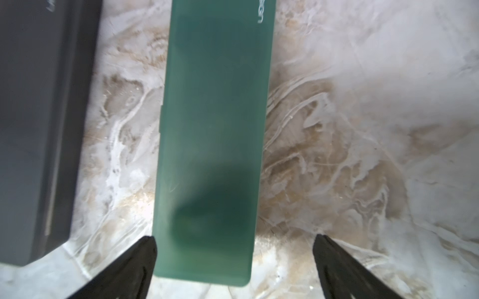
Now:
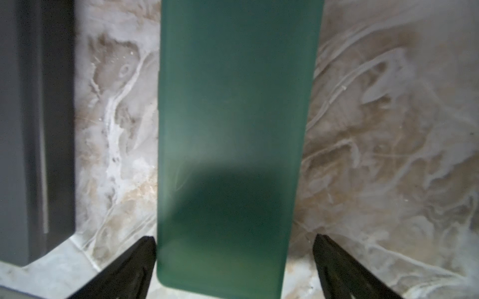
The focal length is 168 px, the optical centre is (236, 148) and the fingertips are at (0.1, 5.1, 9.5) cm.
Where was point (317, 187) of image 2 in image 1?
[278, 189]
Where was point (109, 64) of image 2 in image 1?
[118, 95]
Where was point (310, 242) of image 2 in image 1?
[275, 235]
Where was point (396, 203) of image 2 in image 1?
[334, 200]
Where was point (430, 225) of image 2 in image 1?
[359, 216]
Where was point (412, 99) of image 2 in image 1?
[335, 125]
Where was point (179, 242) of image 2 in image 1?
[172, 235]
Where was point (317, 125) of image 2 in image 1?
[275, 143]
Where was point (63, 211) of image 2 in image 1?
[64, 216]
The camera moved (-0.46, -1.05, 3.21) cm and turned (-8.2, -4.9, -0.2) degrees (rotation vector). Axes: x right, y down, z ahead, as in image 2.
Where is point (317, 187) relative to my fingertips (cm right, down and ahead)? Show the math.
Same point in image 1: (278, 189)
Lens distortion: small
Corrected for the turn = (278, 189) rotated by (8.2, 4.9, 0.2) degrees = (292, 165)
Parallax in x = 292 - 317 = -25 px
Pixels from centre = 292 - 236 = 56 px
Depth = (focal length * move right - pixels from centre * move ahead) / parallax = (168 * (-0.46) - 56 * 3.21) / (-25) = (-77.28 - 179.76) / (-25) = -257.04 / (-25) = 10.3 cm
Right of the camera ≈ 5.0 cm
Down from the camera ≈ 2.2 cm
Offset = (right, down, depth) - fingertips = (5.0, 2.2, 10.3) - (0.1, 5.1, 9.5) = (4.9, -2.9, 0.8) cm
Between the fingers? no
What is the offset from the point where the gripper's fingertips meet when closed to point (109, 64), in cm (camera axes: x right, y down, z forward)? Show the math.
Same point in image 1: (118, 95)
Lens distortion: small
Corrected for the turn = (118, 95) rotated by (8.2, 4.9, 0.2) degrees = (133, 71)
Parallax in x = 133 - 109 = 24 px
Pixels from centre = 133 - 236 = -103 px
Depth = (focal length * move right - pixels from centre * move ahead) / parallax = (168 * (-0.46) - (-103) * 3.21) / 24 = (-77.28 - (-330.63)) / 24 = 253.35 / 24 = 10.6 cm
Right of the camera ≈ -8.0 cm
Down from the camera ≈ -5.0 cm
Offset = (right, down, depth) - fingertips = (-8.0, -5.0, 10.6) - (0.1, 5.1, 9.5) = (-8.1, -10.1, 1.1) cm
Between the fingers? no
